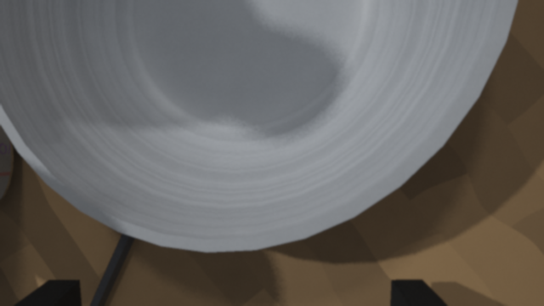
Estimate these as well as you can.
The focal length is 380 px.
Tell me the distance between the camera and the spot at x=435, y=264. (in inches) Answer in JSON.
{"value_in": 4.5}

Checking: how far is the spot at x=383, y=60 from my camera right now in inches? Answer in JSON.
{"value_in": 4.1}

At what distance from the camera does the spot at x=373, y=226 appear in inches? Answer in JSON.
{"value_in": 4.6}

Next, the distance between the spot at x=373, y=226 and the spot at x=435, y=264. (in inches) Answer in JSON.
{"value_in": 0.8}

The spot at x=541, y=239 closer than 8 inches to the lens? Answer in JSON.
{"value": true}

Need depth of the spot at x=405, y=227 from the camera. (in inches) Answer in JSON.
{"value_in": 4.6}

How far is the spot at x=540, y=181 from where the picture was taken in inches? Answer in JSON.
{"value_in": 4.3}

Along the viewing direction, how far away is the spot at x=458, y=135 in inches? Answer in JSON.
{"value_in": 4.4}

